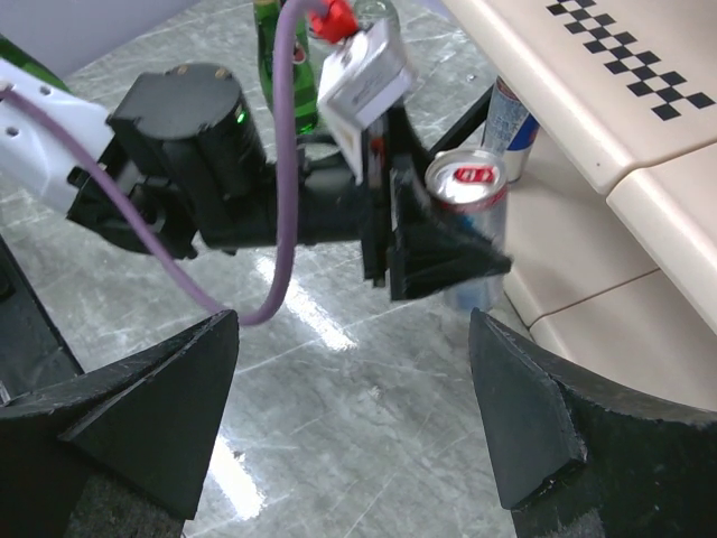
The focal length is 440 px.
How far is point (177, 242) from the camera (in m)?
0.288
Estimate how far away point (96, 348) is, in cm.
47.3
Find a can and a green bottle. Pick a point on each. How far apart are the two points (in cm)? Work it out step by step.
Can: pixel (511, 129), depth ≈ 42.1 cm
Green bottle: pixel (264, 22), depth ≈ 48.1 cm
Gap in the image plane ≈ 28.6 cm
Depth gap = 48.1 - 42.1 = 6.0 cm
Straight-line distance = √(gap in the image plane² + depth gap²) = √(28.6² + 6.0²) = 29.2 cm
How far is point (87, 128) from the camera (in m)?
0.267
